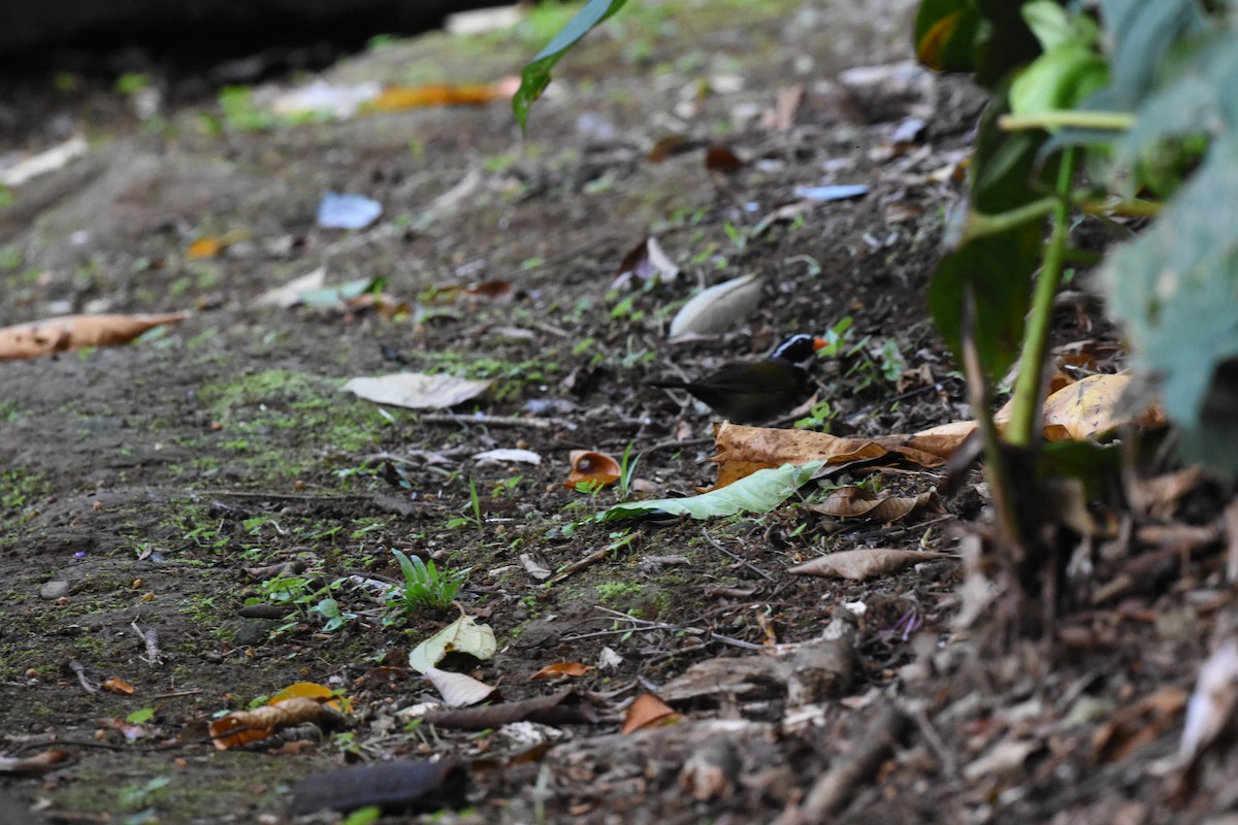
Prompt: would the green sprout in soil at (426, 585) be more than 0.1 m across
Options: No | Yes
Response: No

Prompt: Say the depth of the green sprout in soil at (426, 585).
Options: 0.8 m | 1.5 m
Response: 1.5 m

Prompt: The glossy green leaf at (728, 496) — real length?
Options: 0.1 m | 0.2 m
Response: 0.2 m

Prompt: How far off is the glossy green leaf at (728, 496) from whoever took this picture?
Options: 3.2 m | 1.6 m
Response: 1.6 m

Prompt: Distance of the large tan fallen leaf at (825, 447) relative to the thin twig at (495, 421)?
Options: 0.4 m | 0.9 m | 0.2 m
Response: 0.4 m

